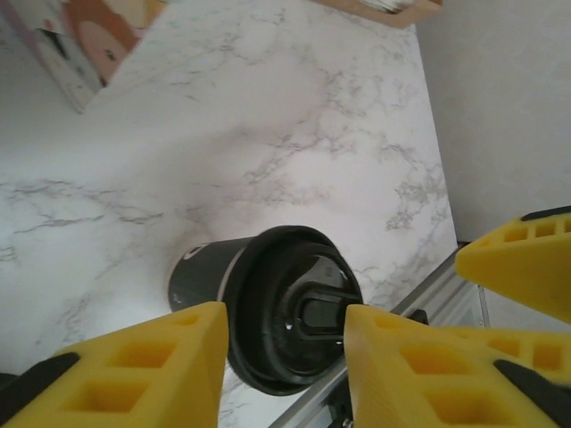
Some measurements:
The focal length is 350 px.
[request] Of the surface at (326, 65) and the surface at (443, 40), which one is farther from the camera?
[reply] the surface at (443, 40)
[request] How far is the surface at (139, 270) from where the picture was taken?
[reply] approx. 24.1 centimeters
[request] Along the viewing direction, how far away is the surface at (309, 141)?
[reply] approx. 35.3 centimeters
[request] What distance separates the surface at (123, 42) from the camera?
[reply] approx. 14.2 centimeters
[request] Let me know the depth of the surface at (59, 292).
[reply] approx. 20.9 centimeters
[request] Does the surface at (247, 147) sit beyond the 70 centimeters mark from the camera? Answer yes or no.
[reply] no
